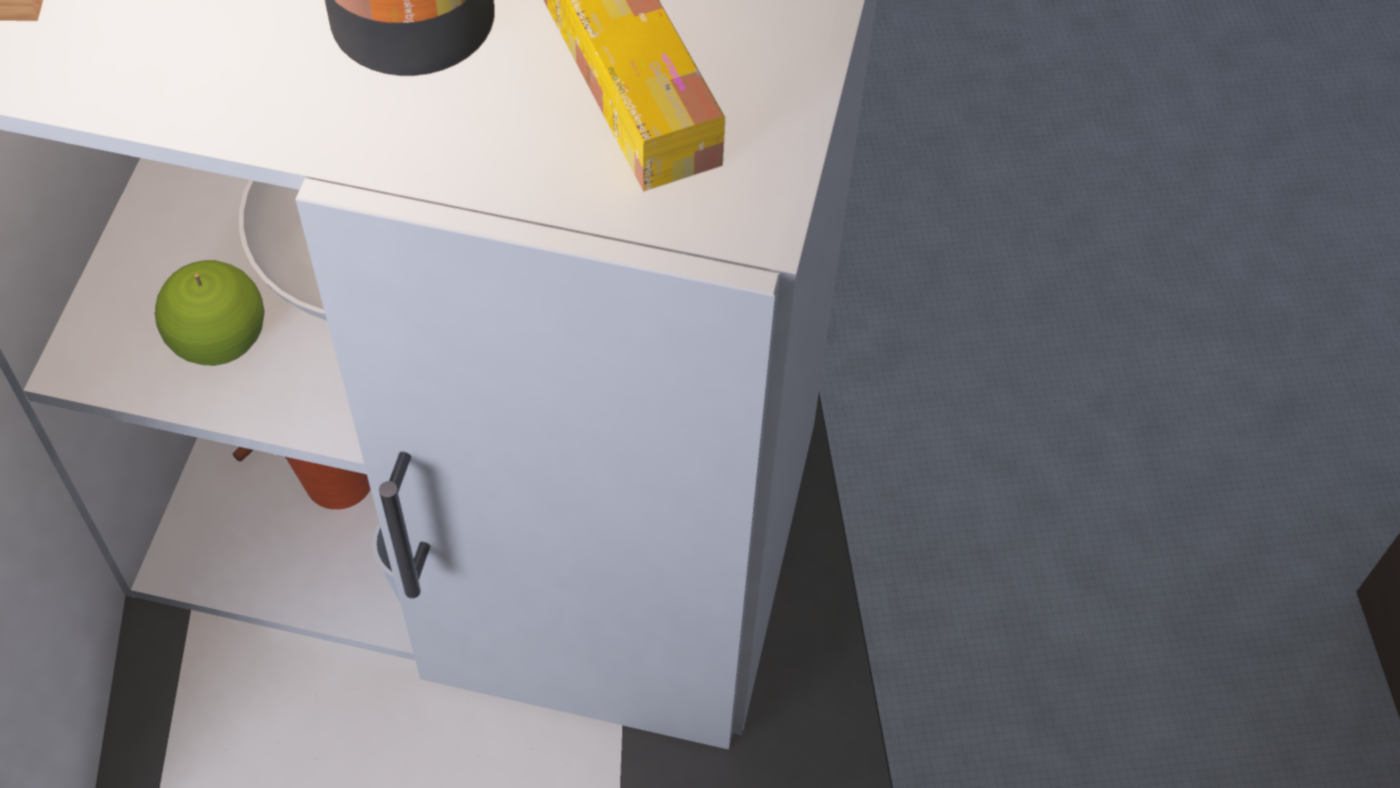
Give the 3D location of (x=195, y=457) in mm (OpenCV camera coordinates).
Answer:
(-412, 52, 1515)

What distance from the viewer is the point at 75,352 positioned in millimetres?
1218

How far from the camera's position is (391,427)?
3.601 feet

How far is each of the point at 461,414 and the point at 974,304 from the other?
1.798m

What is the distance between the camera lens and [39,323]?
1.204 m

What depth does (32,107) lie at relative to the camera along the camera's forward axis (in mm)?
947

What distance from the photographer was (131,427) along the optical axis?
4.550ft

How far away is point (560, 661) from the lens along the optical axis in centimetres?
133.6

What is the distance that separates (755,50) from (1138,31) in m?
2.244

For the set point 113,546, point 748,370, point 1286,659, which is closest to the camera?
point 748,370

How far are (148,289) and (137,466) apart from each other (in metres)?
0.217

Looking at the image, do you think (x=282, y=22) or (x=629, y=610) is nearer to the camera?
(x=282, y=22)

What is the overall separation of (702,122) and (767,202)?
0.054 m

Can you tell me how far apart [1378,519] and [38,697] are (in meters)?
1.938

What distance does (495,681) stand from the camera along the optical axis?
4.582 ft

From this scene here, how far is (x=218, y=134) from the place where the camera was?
3.087 feet

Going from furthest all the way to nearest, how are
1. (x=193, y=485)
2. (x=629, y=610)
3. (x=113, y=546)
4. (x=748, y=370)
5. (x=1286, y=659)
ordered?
(x=1286, y=659), (x=193, y=485), (x=113, y=546), (x=629, y=610), (x=748, y=370)

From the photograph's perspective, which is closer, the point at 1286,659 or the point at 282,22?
the point at 282,22

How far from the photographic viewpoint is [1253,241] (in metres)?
2.847

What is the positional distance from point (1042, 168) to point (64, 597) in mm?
1950

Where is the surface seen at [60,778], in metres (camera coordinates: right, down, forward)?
(-0.446, 0.268, 1.294)

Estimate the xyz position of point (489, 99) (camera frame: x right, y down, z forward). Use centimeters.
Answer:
(-10.9, -15.2, 95.7)
